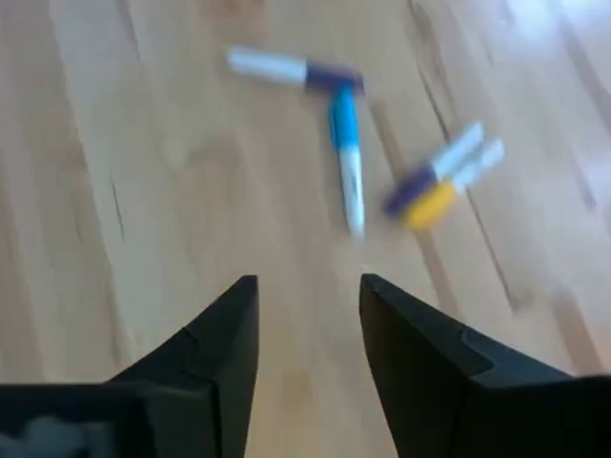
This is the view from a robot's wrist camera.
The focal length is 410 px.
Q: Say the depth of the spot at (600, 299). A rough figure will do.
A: 11 in
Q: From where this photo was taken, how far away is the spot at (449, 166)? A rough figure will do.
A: 10 in
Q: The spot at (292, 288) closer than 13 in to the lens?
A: yes
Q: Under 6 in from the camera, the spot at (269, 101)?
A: no
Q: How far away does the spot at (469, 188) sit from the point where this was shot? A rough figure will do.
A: 11 in
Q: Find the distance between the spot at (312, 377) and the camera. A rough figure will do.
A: 9 in
